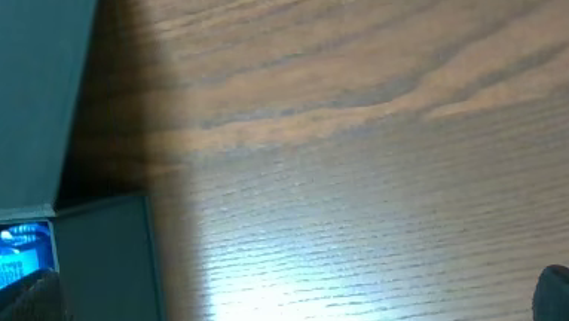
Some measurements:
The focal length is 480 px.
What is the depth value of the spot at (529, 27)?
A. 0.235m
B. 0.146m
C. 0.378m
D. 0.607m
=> A
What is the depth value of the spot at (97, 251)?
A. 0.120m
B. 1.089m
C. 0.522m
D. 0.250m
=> D
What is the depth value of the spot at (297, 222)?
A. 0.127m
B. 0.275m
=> B
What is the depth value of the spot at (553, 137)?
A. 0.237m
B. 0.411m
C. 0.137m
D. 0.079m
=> A
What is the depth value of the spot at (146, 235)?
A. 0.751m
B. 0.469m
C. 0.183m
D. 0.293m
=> D
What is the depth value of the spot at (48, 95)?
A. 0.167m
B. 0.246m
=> B
